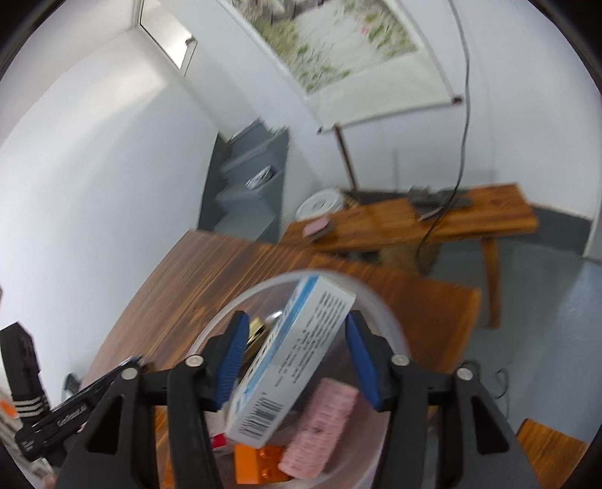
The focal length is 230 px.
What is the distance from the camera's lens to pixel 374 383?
0.07m

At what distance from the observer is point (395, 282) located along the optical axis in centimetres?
18.7

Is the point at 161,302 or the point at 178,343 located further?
the point at 161,302

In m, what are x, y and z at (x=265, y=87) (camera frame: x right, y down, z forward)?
(-0.185, -0.991, 1.080)

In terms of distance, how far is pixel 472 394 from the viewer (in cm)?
5.0

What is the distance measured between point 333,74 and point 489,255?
94.2 cm

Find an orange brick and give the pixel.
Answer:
[260,463]

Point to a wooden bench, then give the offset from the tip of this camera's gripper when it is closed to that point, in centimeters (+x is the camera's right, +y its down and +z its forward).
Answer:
(433, 218), offset (41.0, -15.2, 47.5)

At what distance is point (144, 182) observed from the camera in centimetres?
157.2

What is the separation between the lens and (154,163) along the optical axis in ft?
5.22

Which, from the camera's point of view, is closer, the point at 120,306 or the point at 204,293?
the point at 204,293

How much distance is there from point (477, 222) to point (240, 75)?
1456mm

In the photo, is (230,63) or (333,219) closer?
(333,219)

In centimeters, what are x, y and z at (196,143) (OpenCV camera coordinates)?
(-91.1, -103.3, 177.6)

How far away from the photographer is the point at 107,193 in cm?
138.5

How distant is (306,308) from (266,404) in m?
0.06

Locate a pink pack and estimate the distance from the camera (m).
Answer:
[324,425], 0.110 m

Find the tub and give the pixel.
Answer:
(371, 308)

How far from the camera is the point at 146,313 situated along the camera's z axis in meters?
0.53

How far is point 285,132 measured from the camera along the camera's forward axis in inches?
51.35

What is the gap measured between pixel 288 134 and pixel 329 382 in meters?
1.46
